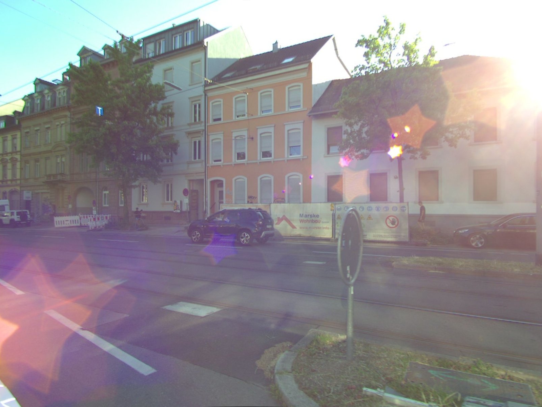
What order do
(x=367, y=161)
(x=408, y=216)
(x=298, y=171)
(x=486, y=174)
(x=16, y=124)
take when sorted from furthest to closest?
(x=16, y=124)
(x=298, y=171)
(x=367, y=161)
(x=486, y=174)
(x=408, y=216)

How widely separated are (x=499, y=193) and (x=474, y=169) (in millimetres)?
1747

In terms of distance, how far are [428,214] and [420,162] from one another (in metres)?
3.14

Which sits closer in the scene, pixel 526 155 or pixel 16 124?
pixel 526 155

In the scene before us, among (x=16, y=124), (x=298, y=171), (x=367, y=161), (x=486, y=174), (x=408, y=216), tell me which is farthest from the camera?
(x=16, y=124)

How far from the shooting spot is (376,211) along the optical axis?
1648 cm

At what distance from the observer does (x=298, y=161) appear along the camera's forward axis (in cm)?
2448

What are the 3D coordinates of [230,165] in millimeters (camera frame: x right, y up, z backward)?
(-3315, 2964, -27084)

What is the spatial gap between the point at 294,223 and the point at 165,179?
654 inches

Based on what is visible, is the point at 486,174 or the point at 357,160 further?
the point at 357,160

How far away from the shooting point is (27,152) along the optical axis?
40.7 meters

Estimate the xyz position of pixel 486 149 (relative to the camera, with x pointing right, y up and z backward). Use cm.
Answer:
(1189, 291, -1956)

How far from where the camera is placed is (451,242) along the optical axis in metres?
16.2

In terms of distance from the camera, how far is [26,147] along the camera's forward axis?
41207 mm

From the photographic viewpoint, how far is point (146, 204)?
31116 millimetres

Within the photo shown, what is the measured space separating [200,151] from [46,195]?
23.7 metres

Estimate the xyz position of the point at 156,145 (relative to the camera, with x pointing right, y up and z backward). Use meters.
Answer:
(-8.55, 4.19, -24.70)

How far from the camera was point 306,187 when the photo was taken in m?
24.2

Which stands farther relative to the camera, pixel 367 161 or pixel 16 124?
pixel 16 124

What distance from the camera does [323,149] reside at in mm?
23708

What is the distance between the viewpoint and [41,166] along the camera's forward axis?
129 feet

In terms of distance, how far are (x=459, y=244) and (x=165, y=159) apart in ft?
63.3

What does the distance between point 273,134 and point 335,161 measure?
521 centimetres
